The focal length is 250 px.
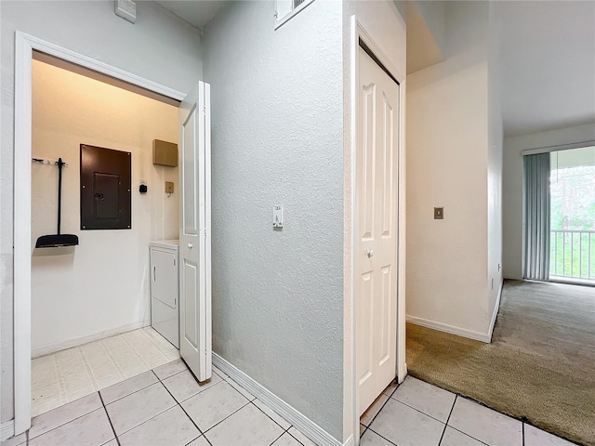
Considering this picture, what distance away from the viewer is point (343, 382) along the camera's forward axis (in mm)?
1117

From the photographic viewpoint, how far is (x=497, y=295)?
10.4 feet

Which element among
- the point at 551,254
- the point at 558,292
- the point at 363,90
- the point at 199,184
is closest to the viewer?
the point at 363,90

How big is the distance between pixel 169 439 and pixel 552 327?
3410mm

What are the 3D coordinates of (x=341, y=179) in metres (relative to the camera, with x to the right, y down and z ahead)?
(0.20, -0.19, 1.12)

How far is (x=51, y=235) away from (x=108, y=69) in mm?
1393

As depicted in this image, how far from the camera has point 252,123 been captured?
156 cm

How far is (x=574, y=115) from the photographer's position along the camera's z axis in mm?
3945

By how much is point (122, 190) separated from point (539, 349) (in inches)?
156

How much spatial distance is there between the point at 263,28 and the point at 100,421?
2403 mm

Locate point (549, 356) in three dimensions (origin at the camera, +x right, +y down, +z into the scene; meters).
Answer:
(1.96, 1.04, 1.93)

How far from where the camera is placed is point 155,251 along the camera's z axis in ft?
8.04

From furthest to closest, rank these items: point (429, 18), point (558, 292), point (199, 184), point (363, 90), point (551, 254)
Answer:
1. point (551, 254)
2. point (558, 292)
3. point (429, 18)
4. point (199, 184)
5. point (363, 90)

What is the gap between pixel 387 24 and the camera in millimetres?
1449

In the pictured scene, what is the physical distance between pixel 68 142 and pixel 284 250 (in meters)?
2.23

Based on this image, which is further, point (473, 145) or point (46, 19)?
point (473, 145)

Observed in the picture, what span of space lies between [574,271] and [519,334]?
139 inches

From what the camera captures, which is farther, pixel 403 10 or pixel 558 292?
pixel 558 292

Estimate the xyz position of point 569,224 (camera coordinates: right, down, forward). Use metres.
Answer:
(4.83, 0.02, 4.42)

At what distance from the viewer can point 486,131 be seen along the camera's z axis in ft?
7.00

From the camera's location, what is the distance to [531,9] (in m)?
2.21

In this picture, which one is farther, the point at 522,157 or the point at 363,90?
the point at 522,157

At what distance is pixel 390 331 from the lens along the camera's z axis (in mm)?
1590
